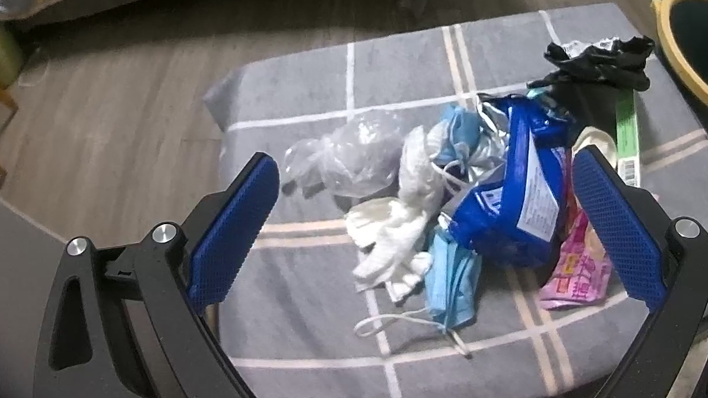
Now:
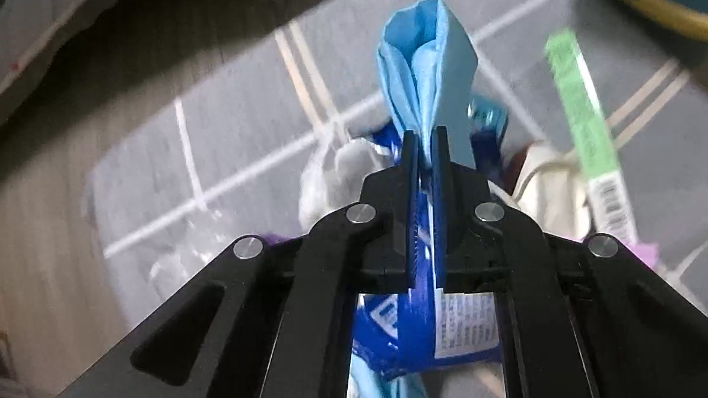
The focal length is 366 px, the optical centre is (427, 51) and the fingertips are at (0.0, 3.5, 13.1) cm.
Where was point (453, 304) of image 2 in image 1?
[536, 197]
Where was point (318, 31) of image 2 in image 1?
[474, 37]
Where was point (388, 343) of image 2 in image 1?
[488, 212]
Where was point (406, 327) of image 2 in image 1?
[507, 201]
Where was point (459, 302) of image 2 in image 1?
[538, 195]
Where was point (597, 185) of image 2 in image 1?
[624, 162]
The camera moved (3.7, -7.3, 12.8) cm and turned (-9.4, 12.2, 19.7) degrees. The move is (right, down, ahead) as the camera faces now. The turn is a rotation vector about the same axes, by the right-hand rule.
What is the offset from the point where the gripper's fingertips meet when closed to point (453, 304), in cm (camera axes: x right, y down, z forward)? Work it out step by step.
In image 1: (536, 197)
Lens distortion: too large to triangulate
Estimated depth ≈ 13.3 cm
Right of the camera ≈ 1.1 cm
Down from the camera ≈ 11.2 cm
Offset = (right, down, depth) - fingertips = (1.1, 11.2, 13.3) - (0.0, 3.5, 13.1) = (1.1, 7.7, 0.2) cm
If I closed now, would that point be between the fingertips? no
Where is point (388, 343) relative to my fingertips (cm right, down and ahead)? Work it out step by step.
In image 1: (488, 212)
Lens distortion: too large to triangulate
Estimated depth ≈ 12.3 cm
Right of the camera ≈ -1.7 cm
Down from the camera ≈ 12.9 cm
Offset = (right, down, depth) - fingertips = (-1.7, 12.9, 12.3) - (0.0, 3.5, 13.1) = (-1.7, 9.4, -0.8) cm
If I closed now, would that point be between the fingertips? no
